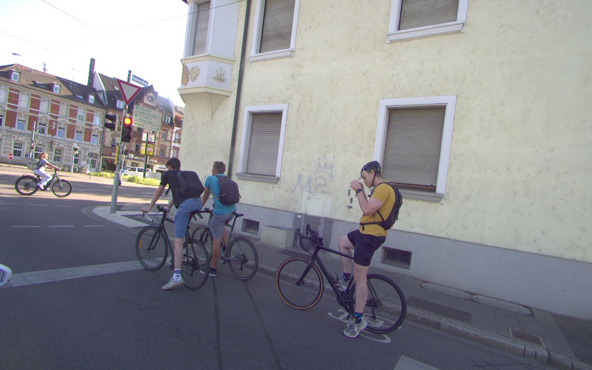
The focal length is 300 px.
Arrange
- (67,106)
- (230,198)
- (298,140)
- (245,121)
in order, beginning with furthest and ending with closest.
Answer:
(67,106), (245,121), (298,140), (230,198)

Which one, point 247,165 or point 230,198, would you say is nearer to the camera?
point 230,198

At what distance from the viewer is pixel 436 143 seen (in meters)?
6.31

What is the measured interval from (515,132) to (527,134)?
18 cm

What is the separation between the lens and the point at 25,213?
8291 mm

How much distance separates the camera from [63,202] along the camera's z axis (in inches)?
449

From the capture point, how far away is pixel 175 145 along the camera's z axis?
6724cm

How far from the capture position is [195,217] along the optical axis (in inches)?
173

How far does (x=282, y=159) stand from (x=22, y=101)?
55.8 metres

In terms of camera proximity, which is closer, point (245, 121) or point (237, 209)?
point (237, 209)

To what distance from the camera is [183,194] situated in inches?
166

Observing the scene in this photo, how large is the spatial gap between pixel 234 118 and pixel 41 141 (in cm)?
5374

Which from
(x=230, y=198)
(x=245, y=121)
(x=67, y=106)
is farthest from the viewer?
(x=67, y=106)

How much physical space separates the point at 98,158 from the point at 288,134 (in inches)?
2295

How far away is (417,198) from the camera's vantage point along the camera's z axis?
20.5 feet

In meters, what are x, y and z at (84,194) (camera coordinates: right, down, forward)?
(-10.72, 0.05, 15.28)

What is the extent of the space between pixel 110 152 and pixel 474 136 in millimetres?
62905

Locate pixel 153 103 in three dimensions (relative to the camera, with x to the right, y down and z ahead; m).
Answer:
(-29.00, -17.32, 61.18)

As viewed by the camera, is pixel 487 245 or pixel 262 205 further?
pixel 262 205

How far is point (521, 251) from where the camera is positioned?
5388 millimetres

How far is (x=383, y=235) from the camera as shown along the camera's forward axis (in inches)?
140

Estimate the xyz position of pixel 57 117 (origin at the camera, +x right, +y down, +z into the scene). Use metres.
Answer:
(-38.34, -11.57, 48.58)

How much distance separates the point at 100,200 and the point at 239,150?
28.8 ft
